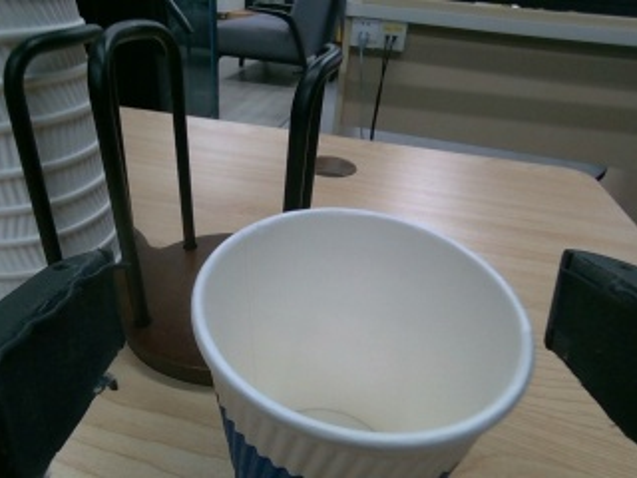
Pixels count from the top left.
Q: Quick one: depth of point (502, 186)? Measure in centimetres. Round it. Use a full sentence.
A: In this image, the depth of point (502, 186) is roughly 40 cm.
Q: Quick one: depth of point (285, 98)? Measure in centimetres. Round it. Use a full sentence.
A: In this image, the depth of point (285, 98) is roughly 301 cm.
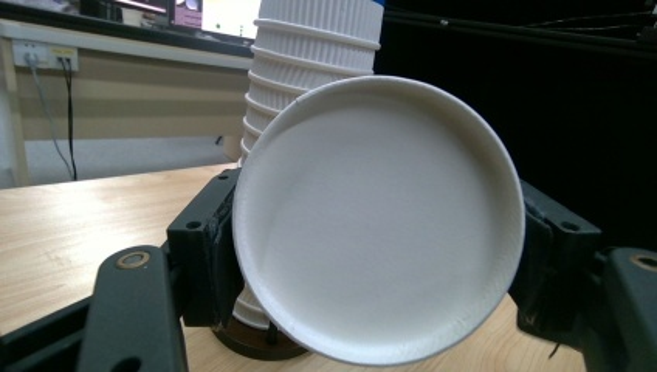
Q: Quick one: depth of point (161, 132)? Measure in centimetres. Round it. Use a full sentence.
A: In this image, the depth of point (161, 132) is roughly 154 cm.
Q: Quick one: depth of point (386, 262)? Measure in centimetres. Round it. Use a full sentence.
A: In this image, the depth of point (386, 262) is roughly 8 cm.
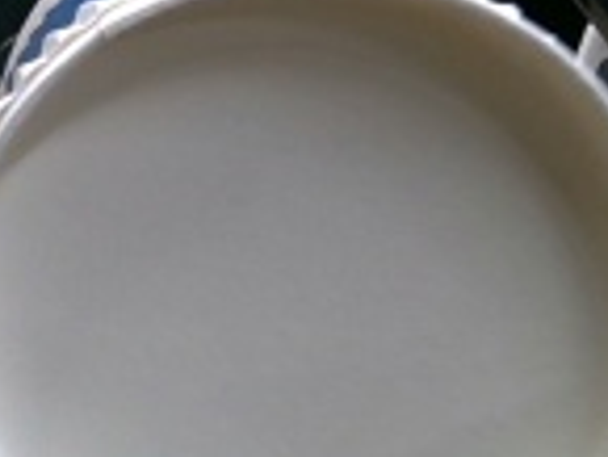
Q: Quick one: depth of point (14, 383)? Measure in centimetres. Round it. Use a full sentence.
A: In this image, the depth of point (14, 383) is roughly 8 cm.
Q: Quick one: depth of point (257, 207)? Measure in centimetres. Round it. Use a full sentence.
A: In this image, the depth of point (257, 207) is roughly 8 cm.
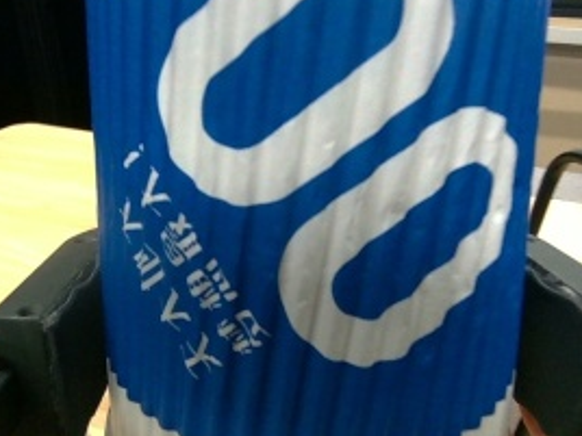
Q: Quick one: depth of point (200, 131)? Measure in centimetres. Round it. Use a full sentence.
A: In this image, the depth of point (200, 131) is roughly 5 cm.
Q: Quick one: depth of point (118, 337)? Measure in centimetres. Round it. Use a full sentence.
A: In this image, the depth of point (118, 337) is roughly 6 cm.
